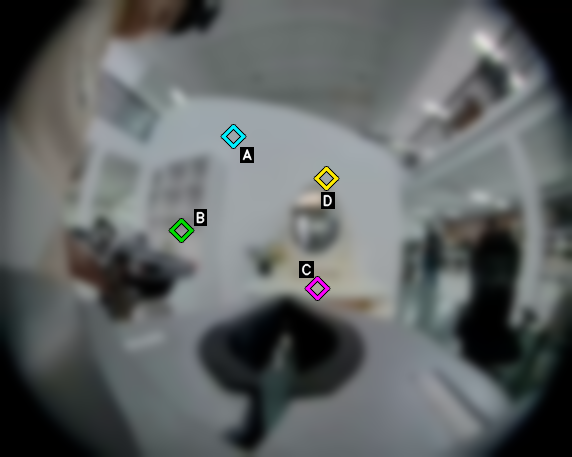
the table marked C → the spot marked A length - 1.85 metres
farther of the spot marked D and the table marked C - the spot marked D
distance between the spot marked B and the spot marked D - 1.66 metres
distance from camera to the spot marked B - 1.30 metres
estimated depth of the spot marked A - 1.40 metres
